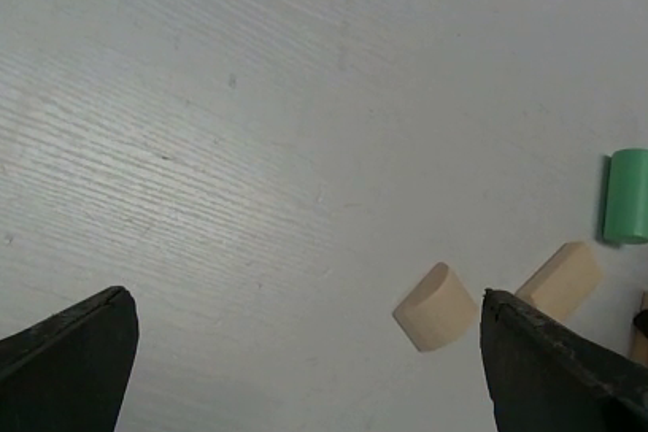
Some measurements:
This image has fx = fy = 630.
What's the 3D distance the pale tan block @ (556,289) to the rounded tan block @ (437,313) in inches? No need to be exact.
It comes to 4 inches.

